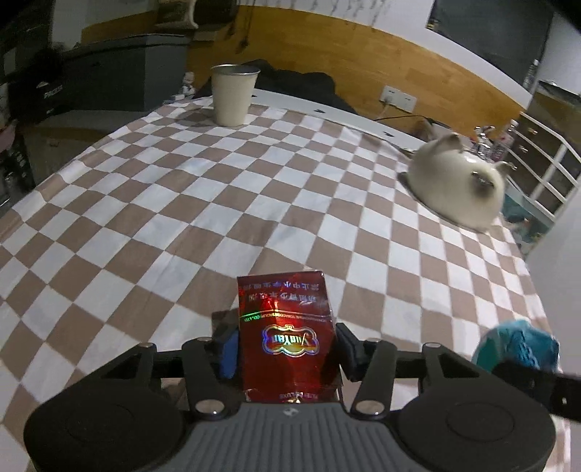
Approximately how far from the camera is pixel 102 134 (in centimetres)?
83.8

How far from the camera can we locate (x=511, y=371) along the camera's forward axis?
0.355ft

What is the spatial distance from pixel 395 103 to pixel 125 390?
139.5cm

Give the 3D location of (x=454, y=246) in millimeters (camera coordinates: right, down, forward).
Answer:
(215, -25, 309)

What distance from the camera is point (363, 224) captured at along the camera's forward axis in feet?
0.96

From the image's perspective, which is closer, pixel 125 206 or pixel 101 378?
pixel 101 378

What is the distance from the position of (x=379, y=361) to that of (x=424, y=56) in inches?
54.69

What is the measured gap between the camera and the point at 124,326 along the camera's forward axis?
0.522ft

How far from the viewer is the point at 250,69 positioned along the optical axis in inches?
14.41

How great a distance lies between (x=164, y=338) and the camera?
163 mm

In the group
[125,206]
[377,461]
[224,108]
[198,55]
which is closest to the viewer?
[377,461]

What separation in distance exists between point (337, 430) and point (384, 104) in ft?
4.51

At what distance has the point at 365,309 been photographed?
0.22 m

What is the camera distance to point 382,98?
1.06 meters

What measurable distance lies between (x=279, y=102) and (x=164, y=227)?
51.2 cm

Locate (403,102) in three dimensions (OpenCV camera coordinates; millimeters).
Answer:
(536, -777, 1041)

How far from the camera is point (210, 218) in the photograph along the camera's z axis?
251 millimetres

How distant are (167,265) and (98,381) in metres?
0.15

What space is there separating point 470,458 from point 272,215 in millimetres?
258

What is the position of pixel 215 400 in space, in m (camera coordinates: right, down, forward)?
(-0.020, 0.036, 0.063)

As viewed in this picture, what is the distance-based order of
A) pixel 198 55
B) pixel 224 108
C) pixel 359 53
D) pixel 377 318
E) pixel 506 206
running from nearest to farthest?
pixel 377 318
pixel 224 108
pixel 506 206
pixel 359 53
pixel 198 55

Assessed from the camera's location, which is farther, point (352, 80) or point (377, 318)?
point (352, 80)

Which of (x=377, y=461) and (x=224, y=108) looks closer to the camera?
(x=377, y=461)
